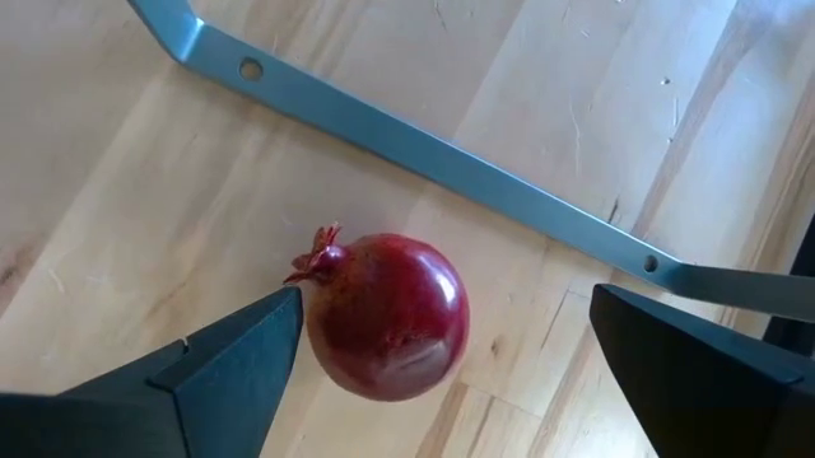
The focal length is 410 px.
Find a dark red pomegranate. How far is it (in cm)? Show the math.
Pixel: (387, 317)
Edges: (356, 240), (420, 393)
Apparent span = √((420 − 356)² + (393 − 240)²) = 166 px
True span ≈ 4.5 cm
Distance = focal length × true span / apparent span = 410 × 4.5 / 166 = 11.1 cm
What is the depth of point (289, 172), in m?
0.133
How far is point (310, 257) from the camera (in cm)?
10.8
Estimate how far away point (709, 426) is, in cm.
7.0
